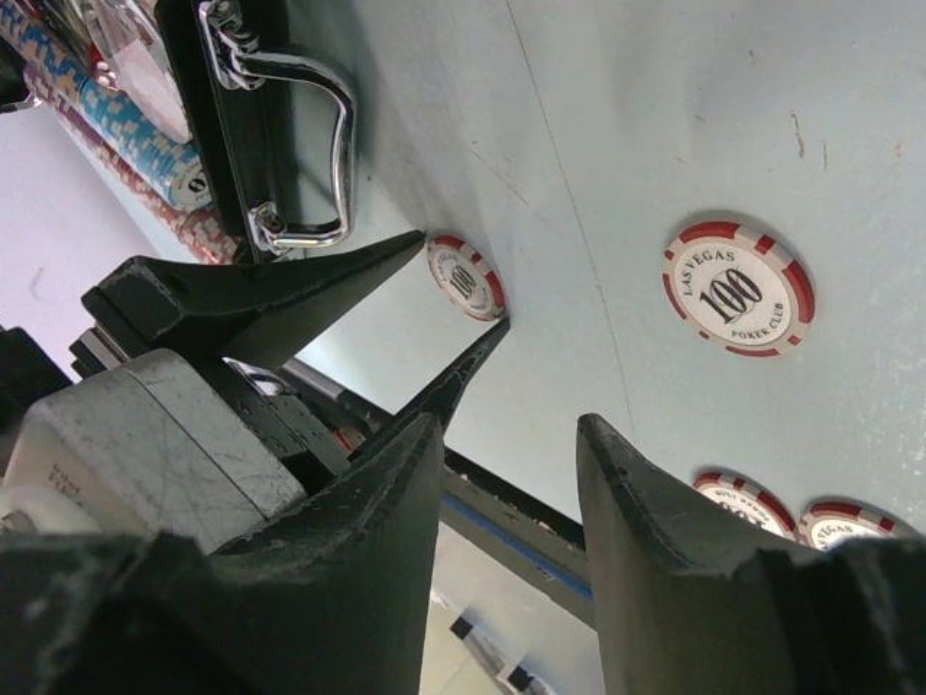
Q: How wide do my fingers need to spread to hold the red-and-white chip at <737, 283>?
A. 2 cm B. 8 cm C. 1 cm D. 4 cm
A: D. 4 cm
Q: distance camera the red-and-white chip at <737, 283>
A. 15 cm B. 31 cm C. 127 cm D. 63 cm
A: A. 15 cm
